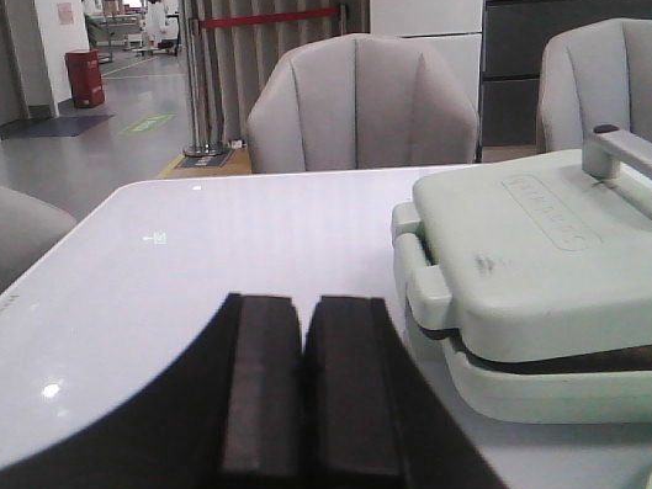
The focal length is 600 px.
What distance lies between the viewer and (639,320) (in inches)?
13.00

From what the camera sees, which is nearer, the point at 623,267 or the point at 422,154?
the point at 623,267

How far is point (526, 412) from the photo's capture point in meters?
0.35

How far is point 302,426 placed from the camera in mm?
82

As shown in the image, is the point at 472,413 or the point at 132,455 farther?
the point at 472,413

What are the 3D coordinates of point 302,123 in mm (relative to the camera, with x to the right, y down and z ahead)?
(-52, -269, 1328)

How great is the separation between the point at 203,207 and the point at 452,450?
2.494 feet

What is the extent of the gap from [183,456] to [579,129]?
1.37 metres

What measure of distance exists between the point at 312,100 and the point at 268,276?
2.602 ft

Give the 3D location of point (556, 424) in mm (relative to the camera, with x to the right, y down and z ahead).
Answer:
(143, 111, 393)

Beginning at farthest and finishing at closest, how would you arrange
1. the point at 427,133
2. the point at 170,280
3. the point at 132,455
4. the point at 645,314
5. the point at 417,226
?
the point at 427,133, the point at 170,280, the point at 417,226, the point at 645,314, the point at 132,455

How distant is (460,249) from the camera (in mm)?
404

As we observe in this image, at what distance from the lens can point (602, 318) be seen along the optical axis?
331 millimetres

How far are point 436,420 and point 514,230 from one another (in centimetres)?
35.0

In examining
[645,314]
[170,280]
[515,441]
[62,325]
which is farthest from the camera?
[170,280]

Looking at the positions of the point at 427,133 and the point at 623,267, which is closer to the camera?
the point at 623,267

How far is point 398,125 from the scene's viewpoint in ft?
4.36

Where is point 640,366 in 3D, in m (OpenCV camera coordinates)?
(0.172, 0.066, 0.345)

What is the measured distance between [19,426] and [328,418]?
1.354 feet

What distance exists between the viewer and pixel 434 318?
1.217 ft

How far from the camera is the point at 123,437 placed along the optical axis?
0.233 feet

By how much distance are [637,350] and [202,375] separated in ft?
1.06

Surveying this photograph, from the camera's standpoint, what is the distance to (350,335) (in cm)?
10.1
